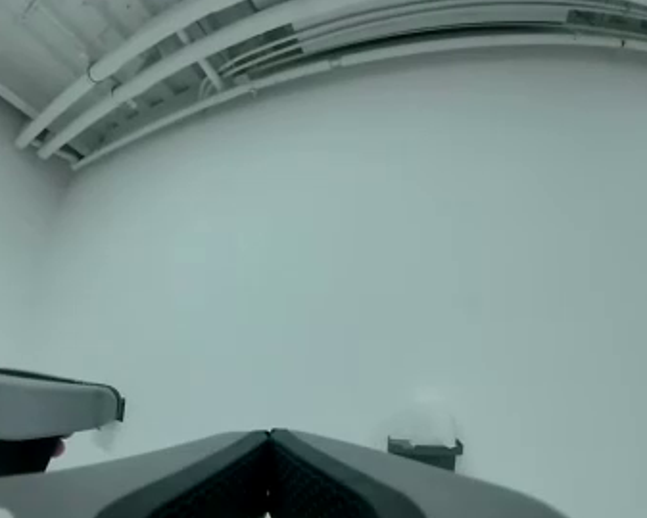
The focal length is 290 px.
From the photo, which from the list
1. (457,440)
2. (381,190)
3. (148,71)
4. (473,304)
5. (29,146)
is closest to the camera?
(457,440)

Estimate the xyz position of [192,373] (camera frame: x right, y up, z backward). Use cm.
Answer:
(-42.5, -37.7, -84.5)

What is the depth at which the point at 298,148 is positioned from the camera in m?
1.13

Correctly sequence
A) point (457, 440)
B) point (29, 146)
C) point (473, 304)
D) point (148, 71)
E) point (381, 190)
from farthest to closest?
point (29, 146) > point (148, 71) > point (381, 190) > point (473, 304) > point (457, 440)

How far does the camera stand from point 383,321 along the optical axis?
77.5cm

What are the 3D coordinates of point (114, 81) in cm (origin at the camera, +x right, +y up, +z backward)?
(-108.3, 101.2, -121.3)

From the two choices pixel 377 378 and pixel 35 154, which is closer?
pixel 377 378

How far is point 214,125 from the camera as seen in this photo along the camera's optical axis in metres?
1.38

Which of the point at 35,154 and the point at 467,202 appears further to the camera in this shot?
the point at 35,154

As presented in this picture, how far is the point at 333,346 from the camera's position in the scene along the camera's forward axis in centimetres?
77.8

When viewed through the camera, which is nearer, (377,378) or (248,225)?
(377,378)

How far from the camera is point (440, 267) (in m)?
0.80

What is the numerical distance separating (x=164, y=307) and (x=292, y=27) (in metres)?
1.39

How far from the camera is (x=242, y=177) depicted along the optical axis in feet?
3.77

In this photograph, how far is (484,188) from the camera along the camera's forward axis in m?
0.86

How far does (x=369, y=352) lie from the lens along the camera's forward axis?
2.458 ft

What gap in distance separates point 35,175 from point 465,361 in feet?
8.83

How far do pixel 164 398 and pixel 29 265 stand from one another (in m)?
1.57

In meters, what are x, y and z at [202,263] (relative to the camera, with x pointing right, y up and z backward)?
(-0.448, -0.013, -1.019)

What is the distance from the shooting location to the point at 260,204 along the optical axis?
106.2cm

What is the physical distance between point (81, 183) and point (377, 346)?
2.24 m

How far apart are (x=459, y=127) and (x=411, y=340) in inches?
30.13

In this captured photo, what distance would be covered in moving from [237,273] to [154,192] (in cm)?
75.4
